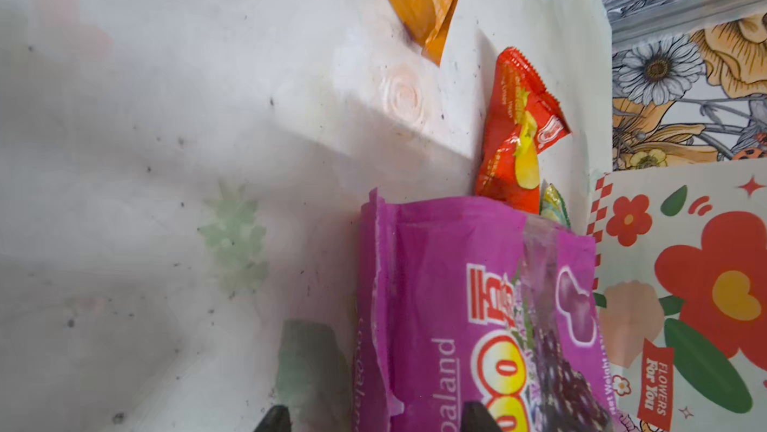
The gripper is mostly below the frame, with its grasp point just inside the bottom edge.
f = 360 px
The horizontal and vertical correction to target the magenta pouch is 0.03 metres right and 0.02 metres up.
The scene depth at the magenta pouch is 0.12 metres.
